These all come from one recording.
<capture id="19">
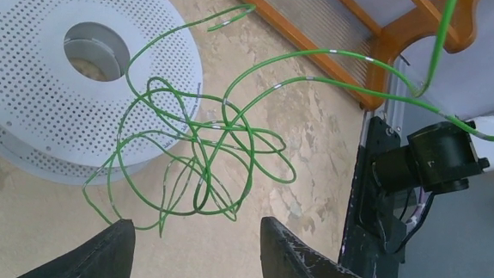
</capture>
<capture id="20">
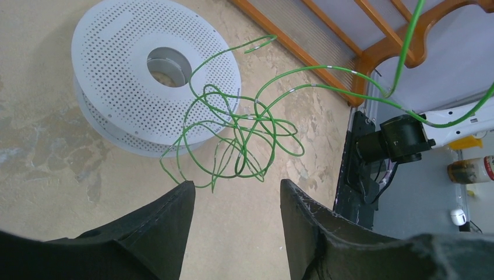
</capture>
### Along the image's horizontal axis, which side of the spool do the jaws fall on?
Right.

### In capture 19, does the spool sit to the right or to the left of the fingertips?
Left.

